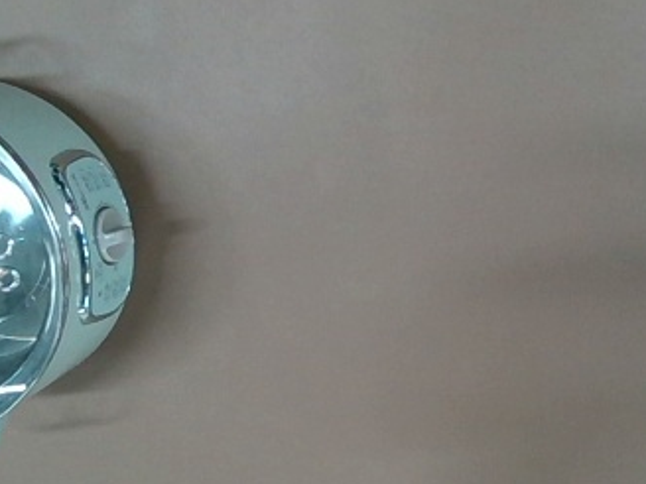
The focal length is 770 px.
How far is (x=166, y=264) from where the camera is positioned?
2.117 ft

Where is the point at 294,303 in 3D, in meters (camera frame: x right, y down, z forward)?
(-0.022, 0.052, 0.638)

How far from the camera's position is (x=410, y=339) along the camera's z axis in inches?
24.84

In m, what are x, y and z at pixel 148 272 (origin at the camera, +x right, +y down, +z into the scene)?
(-0.143, 0.025, 0.649)

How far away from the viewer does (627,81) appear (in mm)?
571

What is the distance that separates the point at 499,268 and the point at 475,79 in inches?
5.98

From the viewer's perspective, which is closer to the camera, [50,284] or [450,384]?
[50,284]

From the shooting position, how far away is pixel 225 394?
66.1cm

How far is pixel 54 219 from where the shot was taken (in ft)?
1.663

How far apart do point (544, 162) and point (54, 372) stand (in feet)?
1.296

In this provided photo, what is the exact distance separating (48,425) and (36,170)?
27.6cm

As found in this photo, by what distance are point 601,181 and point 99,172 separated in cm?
38.2

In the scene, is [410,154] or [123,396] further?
[123,396]

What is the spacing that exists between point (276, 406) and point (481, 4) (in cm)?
36.8

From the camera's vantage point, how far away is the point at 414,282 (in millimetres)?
622

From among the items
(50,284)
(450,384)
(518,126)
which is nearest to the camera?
(50,284)

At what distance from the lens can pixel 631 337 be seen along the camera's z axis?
60.8 centimetres

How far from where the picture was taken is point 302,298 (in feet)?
2.087

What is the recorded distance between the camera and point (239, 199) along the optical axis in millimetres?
627

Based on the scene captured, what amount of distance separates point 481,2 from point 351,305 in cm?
26.1

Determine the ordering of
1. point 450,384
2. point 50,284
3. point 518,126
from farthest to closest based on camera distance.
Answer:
point 450,384
point 518,126
point 50,284

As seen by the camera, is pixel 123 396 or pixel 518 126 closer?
pixel 518 126

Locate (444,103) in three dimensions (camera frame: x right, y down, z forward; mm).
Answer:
(95, -108, 592)
